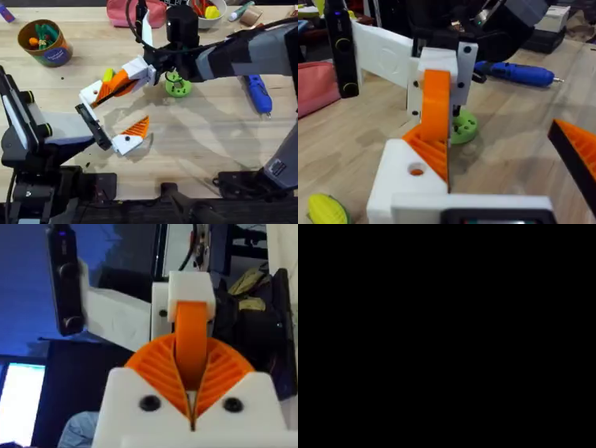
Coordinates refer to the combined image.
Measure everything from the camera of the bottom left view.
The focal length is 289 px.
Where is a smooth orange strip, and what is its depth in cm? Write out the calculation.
Position in the image: (193, 336)
Endpoints: (190, 390), (191, 301)
Span in the image = sqrt((191 - 190)^2 + (390 - 301)^2) = 89 px
Real span: about 5.5 cm
Distance from the camera = focal length * real span / span in the image = 289 * 5.5 / 89 = 17.9 cm
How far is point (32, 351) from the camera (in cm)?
223.0
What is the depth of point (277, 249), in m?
0.513
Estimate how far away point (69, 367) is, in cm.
191.8
